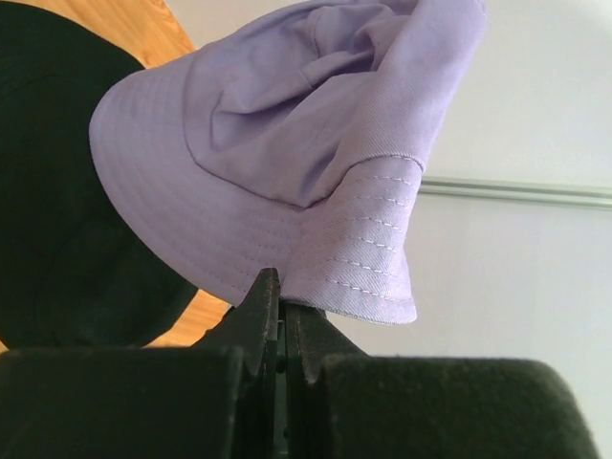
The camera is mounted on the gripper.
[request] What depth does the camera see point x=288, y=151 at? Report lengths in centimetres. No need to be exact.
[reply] 17 cm.
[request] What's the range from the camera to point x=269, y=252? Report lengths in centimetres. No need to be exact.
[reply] 16 cm.
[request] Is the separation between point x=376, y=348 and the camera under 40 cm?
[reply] No.
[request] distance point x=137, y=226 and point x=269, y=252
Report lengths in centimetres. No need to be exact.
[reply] 8 cm.
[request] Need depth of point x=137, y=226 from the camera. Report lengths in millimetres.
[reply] 195 mm.
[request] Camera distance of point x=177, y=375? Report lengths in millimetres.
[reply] 33 mm.
